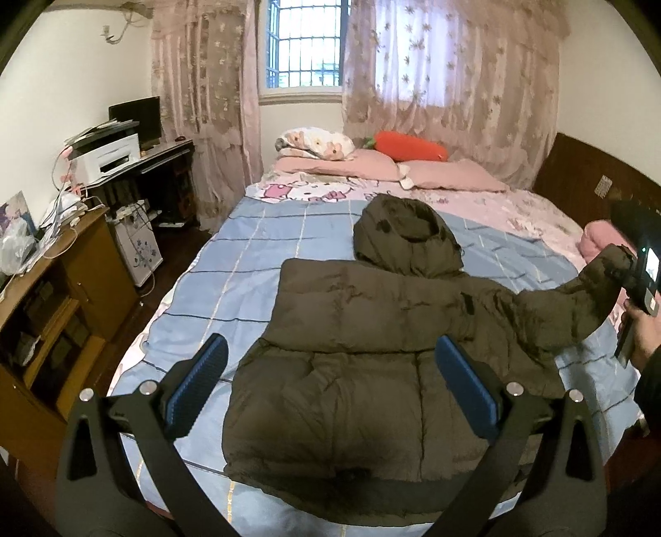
Which object lies further away from the lens, the surface at column 340, row 101 or the surface at column 433, row 371?
a. the surface at column 340, row 101 b. the surface at column 433, row 371
=> a
The surface at column 191, row 230 — depth?
a. 179 centimeters b. 67 centimeters c. 294 centimeters d. 109 centimeters
=> a
Depth reading at the surface at column 192, row 163?
a. 58 centimeters b. 95 centimeters c. 35 centimeters d. 157 centimeters
=> d
